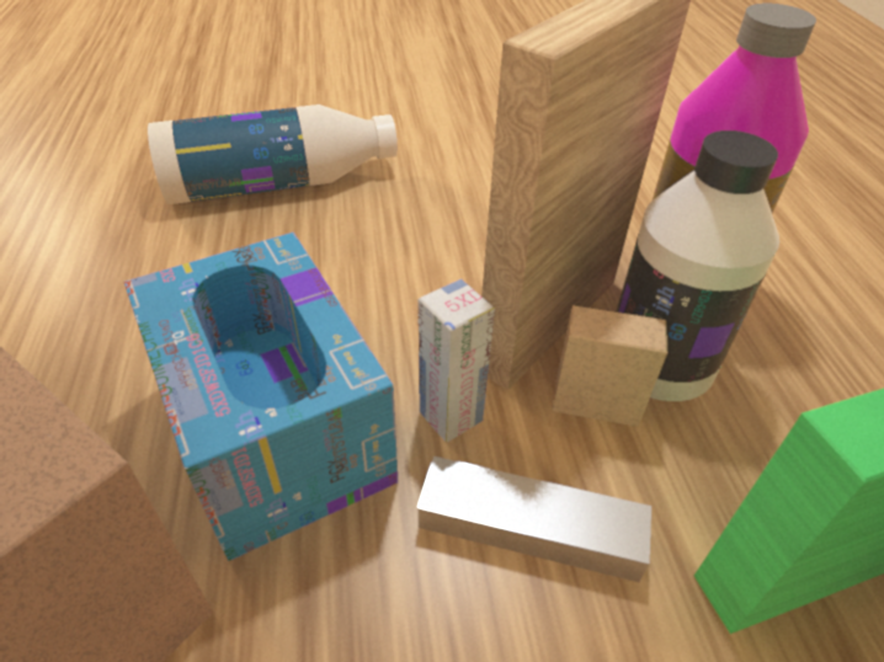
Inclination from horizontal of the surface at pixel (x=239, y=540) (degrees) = 90
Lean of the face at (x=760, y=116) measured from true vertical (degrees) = 30
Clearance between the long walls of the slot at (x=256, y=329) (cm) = 4.0
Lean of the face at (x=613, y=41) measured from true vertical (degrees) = 0
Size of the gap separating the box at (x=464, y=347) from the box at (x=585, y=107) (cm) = 1.9
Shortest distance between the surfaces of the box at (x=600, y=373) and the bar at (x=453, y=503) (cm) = 5.4
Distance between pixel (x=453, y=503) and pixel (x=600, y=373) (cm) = 9.3
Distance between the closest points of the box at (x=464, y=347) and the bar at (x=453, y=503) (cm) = 2.0
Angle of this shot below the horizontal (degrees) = 45
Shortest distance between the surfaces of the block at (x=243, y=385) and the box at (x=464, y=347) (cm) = 2.8
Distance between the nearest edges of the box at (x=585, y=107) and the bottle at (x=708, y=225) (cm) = 2.1
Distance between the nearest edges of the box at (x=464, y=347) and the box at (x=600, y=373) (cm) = 3.7
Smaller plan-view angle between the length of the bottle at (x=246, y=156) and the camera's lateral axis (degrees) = 16
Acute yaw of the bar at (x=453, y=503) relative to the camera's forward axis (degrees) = 77
